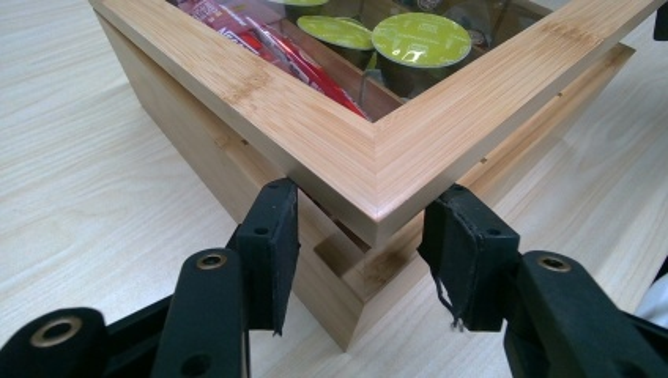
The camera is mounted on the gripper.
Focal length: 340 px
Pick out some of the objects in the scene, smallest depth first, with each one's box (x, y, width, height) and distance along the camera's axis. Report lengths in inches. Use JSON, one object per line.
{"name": "wooden box", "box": [91, 0, 571, 348], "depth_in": 4.7}
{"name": "red stick packet", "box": [246, 17, 124, 103], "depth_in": 7.0}

